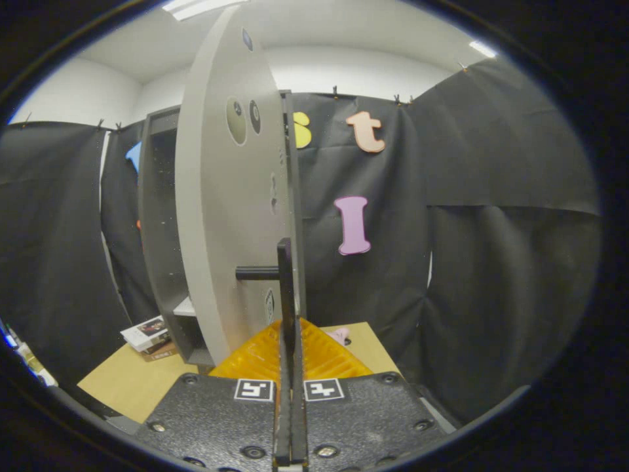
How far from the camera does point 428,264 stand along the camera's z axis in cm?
107.9

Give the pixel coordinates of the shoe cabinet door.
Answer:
(227, 196)

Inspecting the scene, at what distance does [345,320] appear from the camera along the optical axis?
3.622 feet

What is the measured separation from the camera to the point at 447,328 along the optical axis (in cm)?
83.3

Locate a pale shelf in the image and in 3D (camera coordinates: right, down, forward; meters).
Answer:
[185, 307], at (-0.368, 0.239, 0.494)

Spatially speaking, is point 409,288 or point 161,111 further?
point 409,288

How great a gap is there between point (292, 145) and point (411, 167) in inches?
35.11

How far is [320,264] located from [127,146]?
1.380 m

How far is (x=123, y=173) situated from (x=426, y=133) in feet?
5.696

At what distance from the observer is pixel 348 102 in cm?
98.0

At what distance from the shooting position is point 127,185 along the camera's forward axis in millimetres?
777

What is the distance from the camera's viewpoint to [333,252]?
1.030 m

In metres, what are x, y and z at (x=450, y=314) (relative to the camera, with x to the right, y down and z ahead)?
(0.716, 0.444, 0.837)

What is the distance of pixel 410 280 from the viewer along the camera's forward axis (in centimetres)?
109.3

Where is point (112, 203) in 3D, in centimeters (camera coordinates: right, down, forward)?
(-111.0, -22.1, 74.8)

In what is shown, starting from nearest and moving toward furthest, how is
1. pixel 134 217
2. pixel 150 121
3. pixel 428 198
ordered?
pixel 150 121 → pixel 134 217 → pixel 428 198

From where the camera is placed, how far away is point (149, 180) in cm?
39.1

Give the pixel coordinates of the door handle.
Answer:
[285,275]

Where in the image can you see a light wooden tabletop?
[135, 383]

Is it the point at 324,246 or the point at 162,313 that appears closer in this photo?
the point at 162,313

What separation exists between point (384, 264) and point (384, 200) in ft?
1.260
